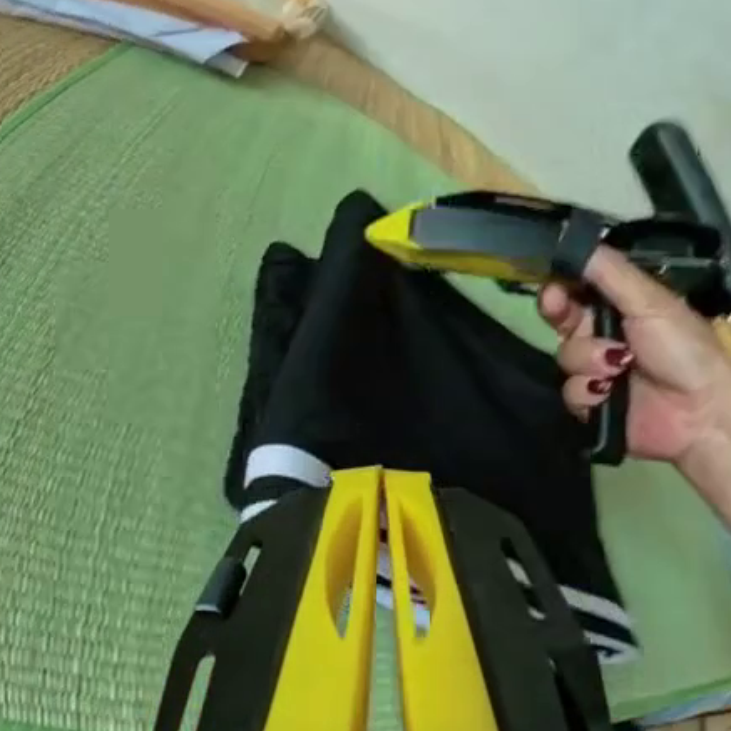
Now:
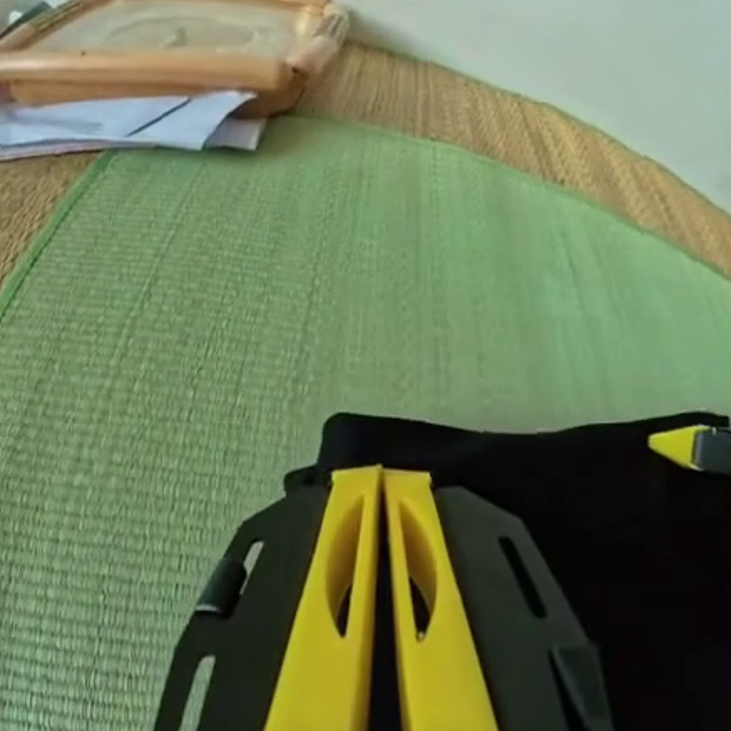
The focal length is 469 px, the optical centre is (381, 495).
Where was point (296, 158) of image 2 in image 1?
[265, 96]
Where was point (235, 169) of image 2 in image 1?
[218, 89]
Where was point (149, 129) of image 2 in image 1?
[166, 37]
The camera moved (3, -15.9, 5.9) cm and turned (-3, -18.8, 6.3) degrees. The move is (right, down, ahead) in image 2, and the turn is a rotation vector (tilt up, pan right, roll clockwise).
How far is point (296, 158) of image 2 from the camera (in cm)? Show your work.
Same point in image 1: (265, 96)
Lens distortion: too large to triangulate
Estimated depth ≈ 35.7 cm
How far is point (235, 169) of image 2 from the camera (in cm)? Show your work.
Same point in image 1: (218, 89)
Lens distortion: too large to triangulate
Estimated depth ≈ 33.1 cm
